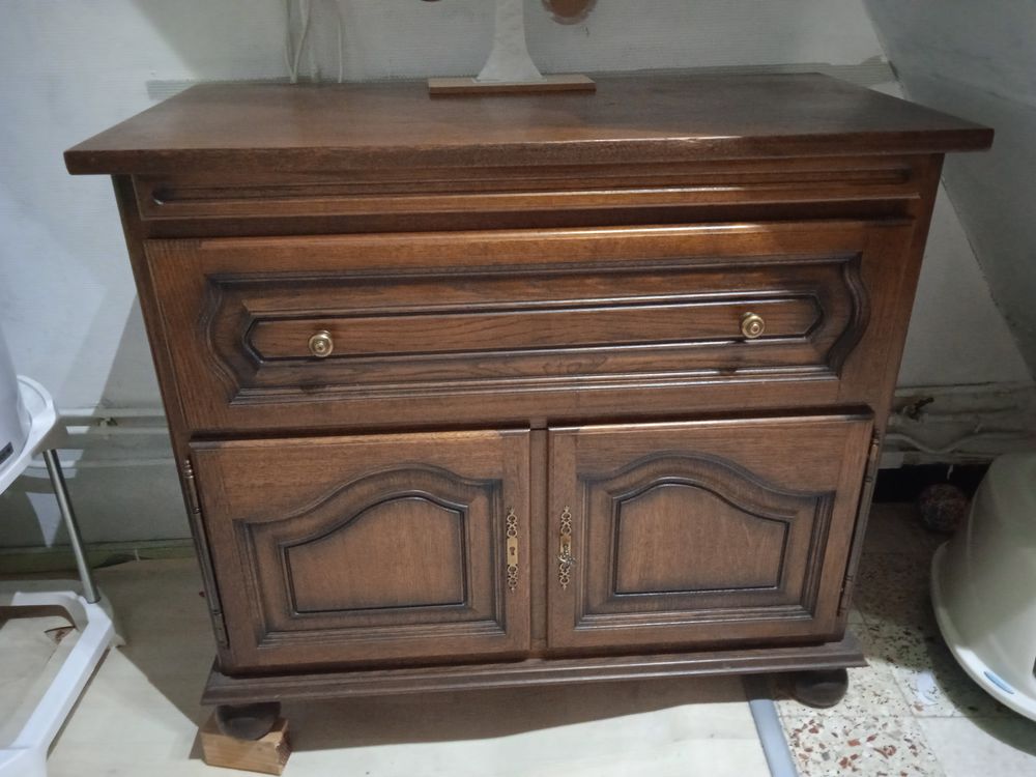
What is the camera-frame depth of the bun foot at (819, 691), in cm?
132.5
